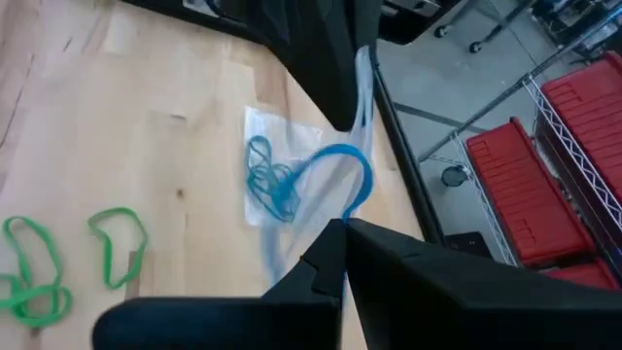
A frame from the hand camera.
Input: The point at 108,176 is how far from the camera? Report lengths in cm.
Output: 28.3 cm
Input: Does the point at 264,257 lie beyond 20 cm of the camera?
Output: yep
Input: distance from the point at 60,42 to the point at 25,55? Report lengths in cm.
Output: 3.7 cm
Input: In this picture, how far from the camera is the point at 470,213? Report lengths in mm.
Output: 1796 mm
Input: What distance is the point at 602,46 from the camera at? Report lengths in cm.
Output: 321.1 cm
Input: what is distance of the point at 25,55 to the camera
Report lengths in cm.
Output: 30.3 cm
